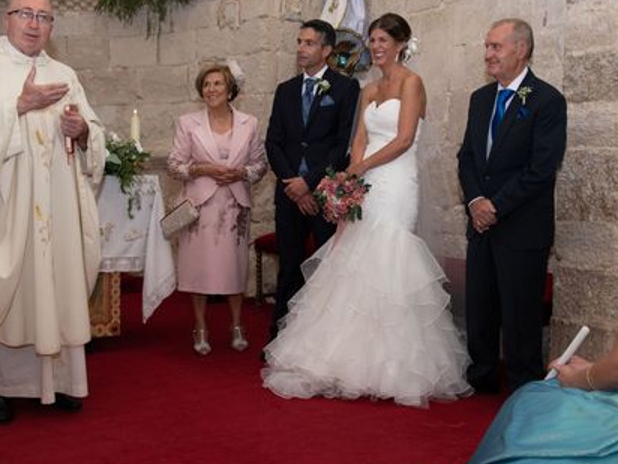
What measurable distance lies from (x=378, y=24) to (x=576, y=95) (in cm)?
113

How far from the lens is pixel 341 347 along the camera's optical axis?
4.08m

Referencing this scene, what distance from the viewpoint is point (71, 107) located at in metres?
3.63

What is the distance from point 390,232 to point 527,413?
2.15 m

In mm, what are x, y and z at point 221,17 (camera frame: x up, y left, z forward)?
(2009, 822, 7511)

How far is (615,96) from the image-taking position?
386 cm

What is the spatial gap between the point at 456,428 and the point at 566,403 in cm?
154

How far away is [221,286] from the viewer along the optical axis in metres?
4.88

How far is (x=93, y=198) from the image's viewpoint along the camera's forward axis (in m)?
3.84

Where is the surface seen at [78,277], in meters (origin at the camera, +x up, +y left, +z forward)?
(-0.21, 1.06, 3.71)

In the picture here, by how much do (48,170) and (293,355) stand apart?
152 cm

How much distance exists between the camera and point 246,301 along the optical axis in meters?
6.91

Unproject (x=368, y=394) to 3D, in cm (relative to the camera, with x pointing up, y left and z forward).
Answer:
(-81, -30, 403)

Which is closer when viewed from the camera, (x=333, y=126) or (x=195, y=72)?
(x=333, y=126)

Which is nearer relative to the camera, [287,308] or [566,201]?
[566,201]

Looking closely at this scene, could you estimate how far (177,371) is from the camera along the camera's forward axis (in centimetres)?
457

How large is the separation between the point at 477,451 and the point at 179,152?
327 centimetres

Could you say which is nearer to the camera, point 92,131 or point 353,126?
point 92,131

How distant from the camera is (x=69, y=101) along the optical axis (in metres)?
3.89

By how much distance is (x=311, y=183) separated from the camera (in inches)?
191

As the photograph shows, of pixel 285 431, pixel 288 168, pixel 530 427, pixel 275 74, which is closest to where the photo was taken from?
pixel 530 427

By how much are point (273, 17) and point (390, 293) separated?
3.78 metres

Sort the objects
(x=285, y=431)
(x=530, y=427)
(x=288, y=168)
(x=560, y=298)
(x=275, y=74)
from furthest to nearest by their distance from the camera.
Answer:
(x=275, y=74), (x=288, y=168), (x=560, y=298), (x=285, y=431), (x=530, y=427)
